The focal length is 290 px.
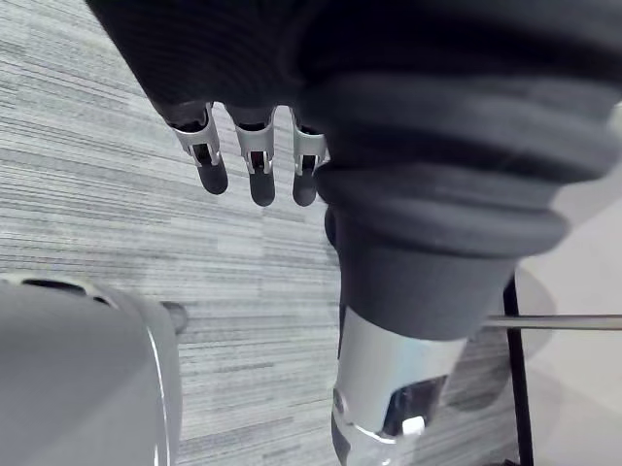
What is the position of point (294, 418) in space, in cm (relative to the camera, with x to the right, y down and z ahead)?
(-5.1, 39.3, 65.8)

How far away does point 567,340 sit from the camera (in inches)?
41.13

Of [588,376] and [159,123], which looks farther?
[588,376]

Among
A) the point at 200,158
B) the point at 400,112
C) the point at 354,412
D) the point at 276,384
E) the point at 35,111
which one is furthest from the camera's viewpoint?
the point at 276,384

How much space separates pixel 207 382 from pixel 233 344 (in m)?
0.080

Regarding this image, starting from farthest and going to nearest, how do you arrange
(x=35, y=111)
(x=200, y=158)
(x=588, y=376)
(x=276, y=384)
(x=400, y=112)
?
(x=588, y=376), (x=276, y=384), (x=35, y=111), (x=200, y=158), (x=400, y=112)

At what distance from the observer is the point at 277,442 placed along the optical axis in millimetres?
627

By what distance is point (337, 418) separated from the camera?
9.9 cm

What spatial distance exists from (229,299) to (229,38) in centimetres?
60.0

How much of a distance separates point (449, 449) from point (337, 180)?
1.121 metres

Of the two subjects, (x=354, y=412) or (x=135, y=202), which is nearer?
(x=354, y=412)

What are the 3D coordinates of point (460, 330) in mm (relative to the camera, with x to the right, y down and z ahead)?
(35, 22, 73)

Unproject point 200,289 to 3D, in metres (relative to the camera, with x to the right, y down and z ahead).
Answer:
(-0.231, 0.093, 0.582)

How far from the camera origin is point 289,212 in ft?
2.358

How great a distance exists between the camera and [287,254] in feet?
2.301

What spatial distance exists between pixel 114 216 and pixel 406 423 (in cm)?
58.3

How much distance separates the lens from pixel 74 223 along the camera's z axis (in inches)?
19.05

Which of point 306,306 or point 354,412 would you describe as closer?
point 354,412

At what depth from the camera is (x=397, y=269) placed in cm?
6.5

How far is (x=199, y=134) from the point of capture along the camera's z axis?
12.8 centimetres

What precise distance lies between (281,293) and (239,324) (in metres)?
0.115

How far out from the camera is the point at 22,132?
1.513 ft

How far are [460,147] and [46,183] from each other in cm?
62.6
